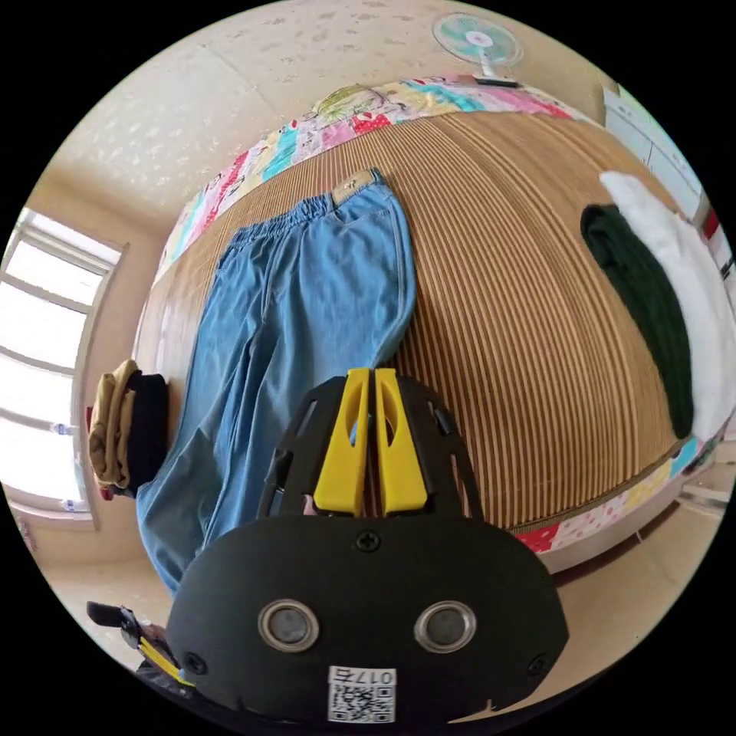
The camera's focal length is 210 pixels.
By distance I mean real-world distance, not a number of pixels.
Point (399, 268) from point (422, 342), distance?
Just about 95 millimetres.

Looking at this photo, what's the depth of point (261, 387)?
It's roughly 270 millimetres from the lens.

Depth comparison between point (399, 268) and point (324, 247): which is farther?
Point (324, 247) sits farther back.

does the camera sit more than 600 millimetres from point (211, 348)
No

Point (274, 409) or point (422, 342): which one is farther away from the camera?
Point (274, 409) lies farther out.

